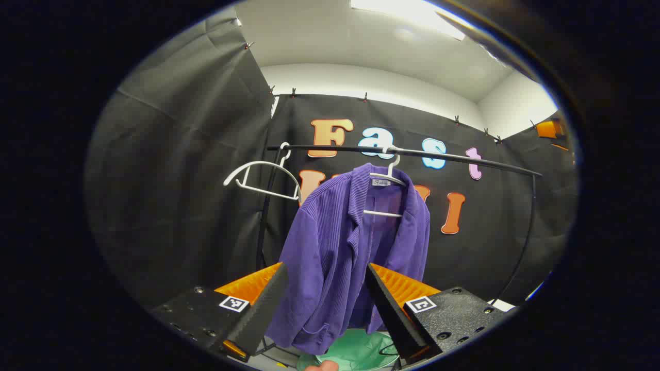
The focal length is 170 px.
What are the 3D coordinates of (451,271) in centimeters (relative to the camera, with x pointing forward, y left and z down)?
(71.1, -79.0, 61.4)

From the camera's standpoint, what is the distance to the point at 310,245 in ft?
0.849

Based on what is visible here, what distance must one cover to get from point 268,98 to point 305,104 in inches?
10.77

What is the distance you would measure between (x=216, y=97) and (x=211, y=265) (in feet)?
2.795

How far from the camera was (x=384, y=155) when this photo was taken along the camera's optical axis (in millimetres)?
892

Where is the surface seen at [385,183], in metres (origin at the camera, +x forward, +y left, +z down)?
(0.370, -0.133, -0.011)

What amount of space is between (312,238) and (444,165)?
99.9 cm

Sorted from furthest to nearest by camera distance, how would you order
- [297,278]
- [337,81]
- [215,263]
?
[337,81]
[215,263]
[297,278]

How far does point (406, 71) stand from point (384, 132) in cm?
156.6

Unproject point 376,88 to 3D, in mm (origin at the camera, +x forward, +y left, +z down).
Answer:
(1437, -508, -1220)

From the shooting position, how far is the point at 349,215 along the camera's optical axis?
28.5cm

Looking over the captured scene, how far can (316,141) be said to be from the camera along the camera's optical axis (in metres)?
0.952

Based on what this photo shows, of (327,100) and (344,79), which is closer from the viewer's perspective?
(327,100)

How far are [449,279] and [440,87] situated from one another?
248.6cm

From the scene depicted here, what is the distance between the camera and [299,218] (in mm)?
273

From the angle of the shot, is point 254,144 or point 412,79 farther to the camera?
point 412,79

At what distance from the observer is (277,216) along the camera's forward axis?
3.305 ft

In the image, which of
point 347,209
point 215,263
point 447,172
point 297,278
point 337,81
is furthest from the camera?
point 337,81

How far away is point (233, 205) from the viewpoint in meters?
0.759

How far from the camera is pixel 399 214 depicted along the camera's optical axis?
369mm

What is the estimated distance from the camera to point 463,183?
2.726ft

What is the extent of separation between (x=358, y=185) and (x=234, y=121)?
0.725 meters

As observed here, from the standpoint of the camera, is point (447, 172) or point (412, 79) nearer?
point (447, 172)
